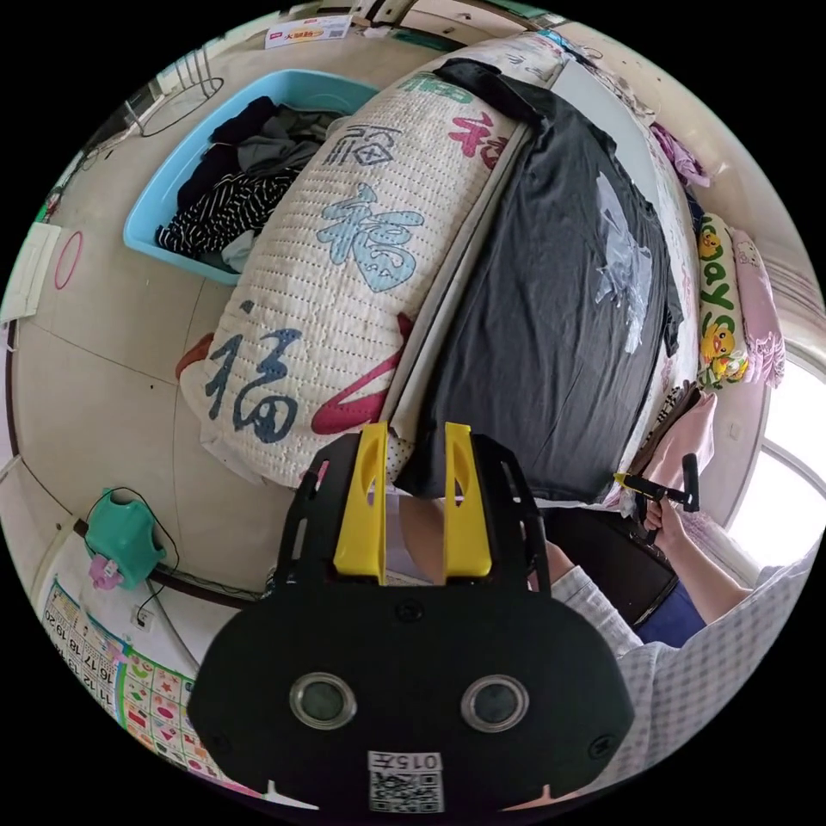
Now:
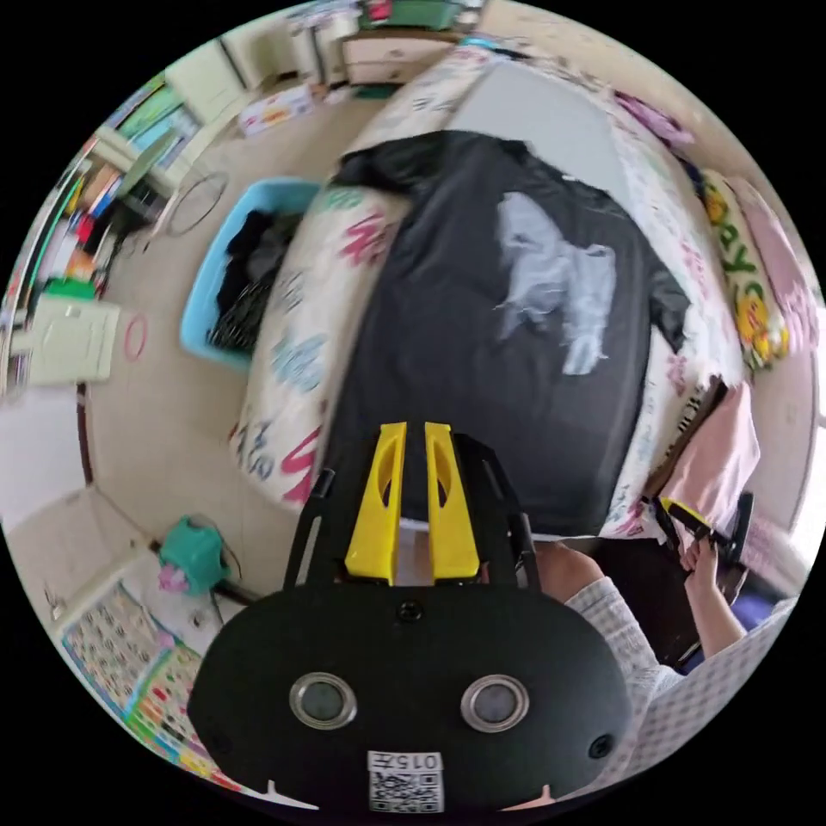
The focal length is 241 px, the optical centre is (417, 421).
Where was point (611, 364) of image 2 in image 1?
[642, 351]
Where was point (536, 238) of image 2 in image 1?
[617, 221]
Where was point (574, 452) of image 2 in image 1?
[613, 424]
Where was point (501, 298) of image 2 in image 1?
[601, 262]
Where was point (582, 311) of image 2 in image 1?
[636, 298]
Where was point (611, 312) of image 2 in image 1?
[647, 307]
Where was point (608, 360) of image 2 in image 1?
[641, 347]
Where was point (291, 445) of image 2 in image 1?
[338, 381]
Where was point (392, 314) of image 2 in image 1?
[521, 228]
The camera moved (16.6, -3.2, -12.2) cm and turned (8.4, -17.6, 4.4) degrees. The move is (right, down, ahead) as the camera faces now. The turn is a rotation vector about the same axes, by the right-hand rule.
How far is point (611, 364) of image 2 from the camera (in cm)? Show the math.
In image 1: (642, 351)
Lens distortion: too large to triangulate
Depth by eye ≈ 31.6 cm
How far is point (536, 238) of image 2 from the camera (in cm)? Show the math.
In image 1: (617, 221)
Lens distortion: too large to triangulate
Depth by eye ≈ 28.0 cm
